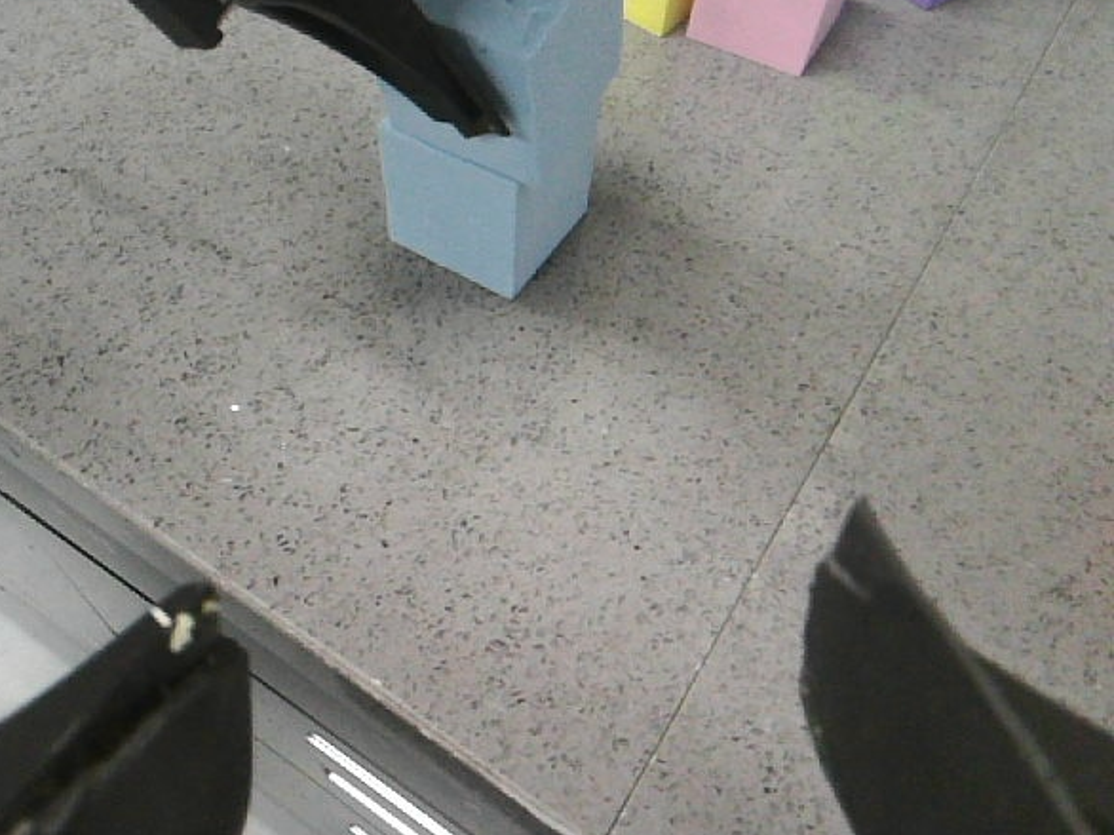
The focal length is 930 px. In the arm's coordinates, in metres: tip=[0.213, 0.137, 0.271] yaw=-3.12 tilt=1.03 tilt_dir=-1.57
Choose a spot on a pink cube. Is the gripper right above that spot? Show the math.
Pink cube: at (765, 8)
Where the gripper would land: below the picture
Error right in the picture ≈ 0.121 m
Error up in the picture ≈ 0.357 m
Picture right, in the arm's axes = (cos(yaw), sin(yaw)) = (cos(-3.12), sin(-3.12)) = (-1.000, -0.022)
Picture up, in the arm's axes = (-sin(yaw), cos(yaw)) = (0.022, -1.000)
Move = error right × picture right + error up × picture up = 0.121 × (-1.000, -0.022) + 0.357 × (0.022, -1.000) = (-0.113, -0.360) m
Goal = tip + move = (0.213, 0.137) + (-0.113, -0.360) = (0.100, -0.223) m
Length of the move = √((-0.113)² + (-0.360)²) = 0.377 m
Lined up (within 0.02 m)? 0.377 ≥ 0.02, so no
